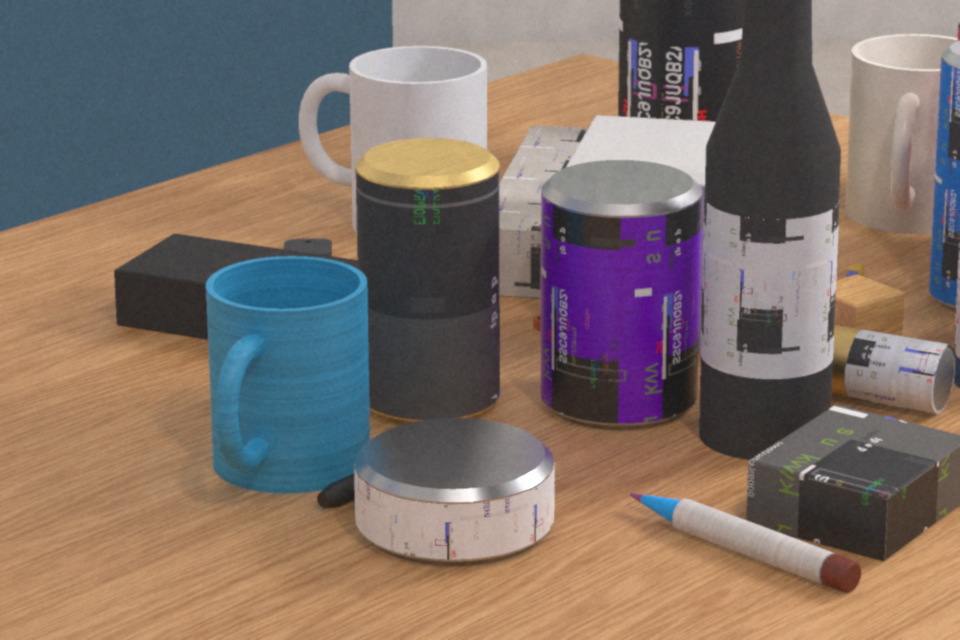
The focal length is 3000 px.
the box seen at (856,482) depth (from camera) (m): 1.3
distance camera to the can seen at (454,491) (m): 1.2
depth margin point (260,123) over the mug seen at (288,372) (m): 2.1
